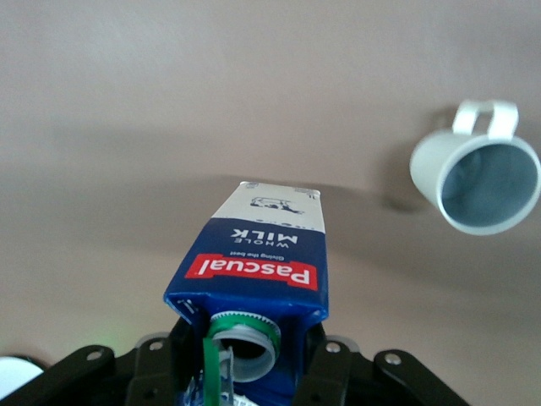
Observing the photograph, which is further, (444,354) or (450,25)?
(444,354)

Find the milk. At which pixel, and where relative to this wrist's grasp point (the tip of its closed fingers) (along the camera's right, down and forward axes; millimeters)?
[256,254], offset (2, -39, -4)

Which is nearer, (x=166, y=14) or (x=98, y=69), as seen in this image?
(x=166, y=14)

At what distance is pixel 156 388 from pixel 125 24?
1.267ft

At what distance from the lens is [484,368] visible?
0.43 meters

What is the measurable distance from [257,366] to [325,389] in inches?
2.14

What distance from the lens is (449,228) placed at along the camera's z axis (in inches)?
14.96

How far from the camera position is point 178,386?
0.367ft

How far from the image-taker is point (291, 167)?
380 millimetres

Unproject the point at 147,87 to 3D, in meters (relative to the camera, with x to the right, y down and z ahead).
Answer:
(-0.143, -0.136, 0.372)

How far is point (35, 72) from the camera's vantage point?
15.03 inches

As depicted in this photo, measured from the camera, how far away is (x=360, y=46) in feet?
1.09

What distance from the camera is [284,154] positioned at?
1.235 feet

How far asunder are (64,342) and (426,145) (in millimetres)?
582

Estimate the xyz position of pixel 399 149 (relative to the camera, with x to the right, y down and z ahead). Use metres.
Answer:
(0.139, -0.063, 0.359)

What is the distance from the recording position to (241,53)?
0.35 meters

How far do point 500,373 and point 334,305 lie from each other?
24.0 centimetres

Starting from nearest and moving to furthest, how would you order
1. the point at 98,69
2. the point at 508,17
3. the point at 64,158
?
the point at 508,17 < the point at 98,69 < the point at 64,158
